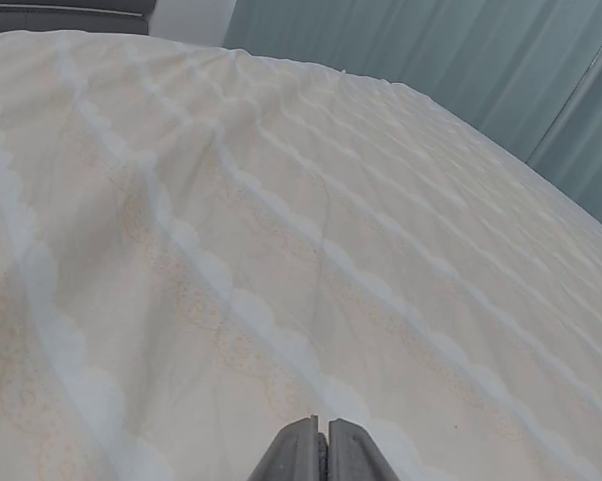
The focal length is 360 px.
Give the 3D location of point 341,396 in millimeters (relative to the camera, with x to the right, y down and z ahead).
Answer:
(16, 64, 142)

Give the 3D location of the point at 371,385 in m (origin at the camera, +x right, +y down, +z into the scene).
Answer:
(0.030, 0.064, 0.151)

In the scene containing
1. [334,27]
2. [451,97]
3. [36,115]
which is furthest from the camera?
[334,27]

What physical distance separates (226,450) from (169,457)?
19 millimetres

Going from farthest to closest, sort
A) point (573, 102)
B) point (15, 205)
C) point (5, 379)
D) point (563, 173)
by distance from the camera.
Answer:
point (563, 173), point (573, 102), point (15, 205), point (5, 379)

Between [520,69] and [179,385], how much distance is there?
1.410m

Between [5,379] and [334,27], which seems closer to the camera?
[5,379]

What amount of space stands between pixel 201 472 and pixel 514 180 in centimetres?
71.0

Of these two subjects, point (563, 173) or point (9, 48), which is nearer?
point (9, 48)

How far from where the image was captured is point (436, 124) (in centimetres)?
71.3

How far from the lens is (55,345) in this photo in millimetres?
111

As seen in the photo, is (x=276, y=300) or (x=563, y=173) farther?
(x=563, y=173)

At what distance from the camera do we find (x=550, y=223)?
0.498 m

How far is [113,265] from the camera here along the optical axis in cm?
14.7

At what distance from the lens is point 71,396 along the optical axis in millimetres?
101

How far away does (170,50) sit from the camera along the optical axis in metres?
0.386

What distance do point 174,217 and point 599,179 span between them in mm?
1357

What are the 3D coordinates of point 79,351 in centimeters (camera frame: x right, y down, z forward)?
(-7.8, 3.9, 11.4)

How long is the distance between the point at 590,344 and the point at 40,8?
1.954 meters

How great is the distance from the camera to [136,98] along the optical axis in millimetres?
270

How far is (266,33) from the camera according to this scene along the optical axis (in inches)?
68.77

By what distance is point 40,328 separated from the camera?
112 mm

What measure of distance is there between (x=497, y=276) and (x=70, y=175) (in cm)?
31.4
